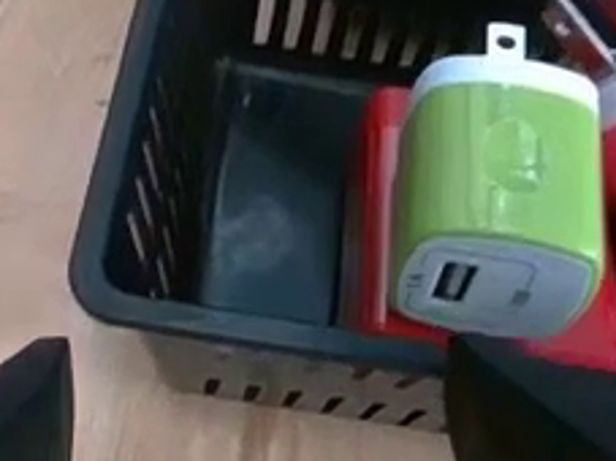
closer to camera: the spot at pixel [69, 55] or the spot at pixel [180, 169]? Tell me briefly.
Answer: The spot at pixel [180, 169] is closest.
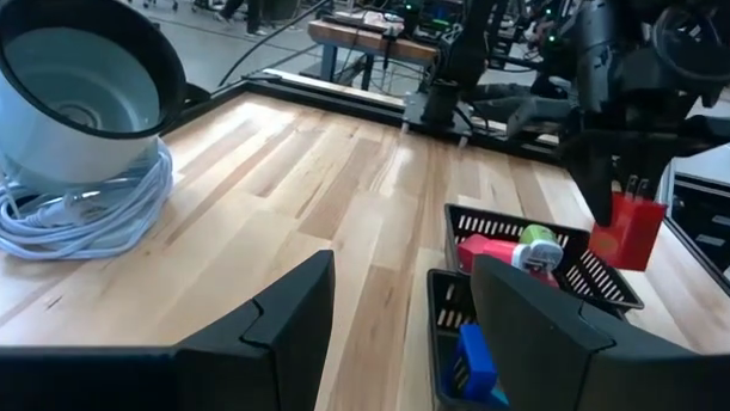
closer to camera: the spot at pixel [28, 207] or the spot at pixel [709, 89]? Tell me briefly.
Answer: The spot at pixel [709, 89] is closest.
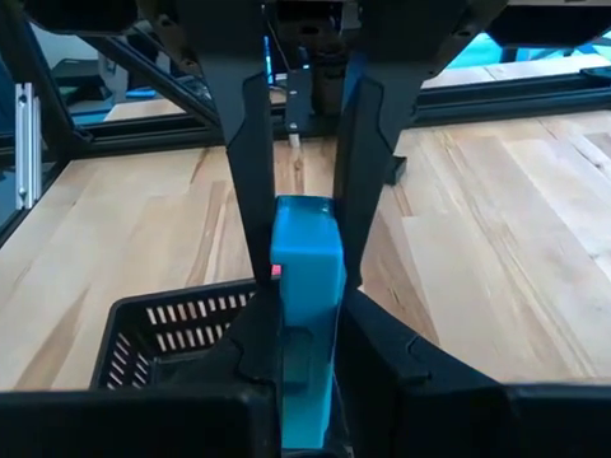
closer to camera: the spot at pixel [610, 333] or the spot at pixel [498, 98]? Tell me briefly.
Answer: The spot at pixel [610, 333] is closest.
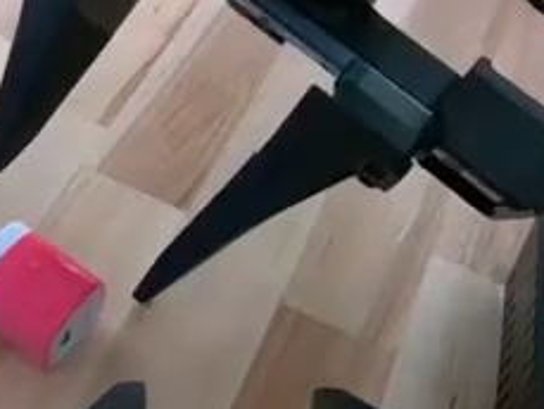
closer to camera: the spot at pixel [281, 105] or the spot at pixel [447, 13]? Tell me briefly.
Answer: The spot at pixel [281, 105] is closest.
